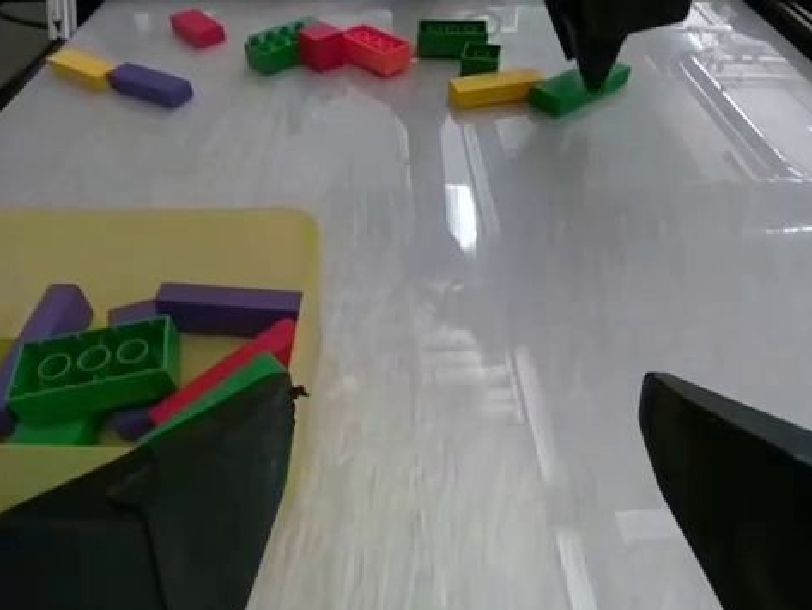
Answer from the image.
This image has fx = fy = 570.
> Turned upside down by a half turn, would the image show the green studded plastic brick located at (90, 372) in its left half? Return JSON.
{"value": "no"}
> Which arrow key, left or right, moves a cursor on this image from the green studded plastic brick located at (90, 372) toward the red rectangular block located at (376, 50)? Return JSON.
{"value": "right"}
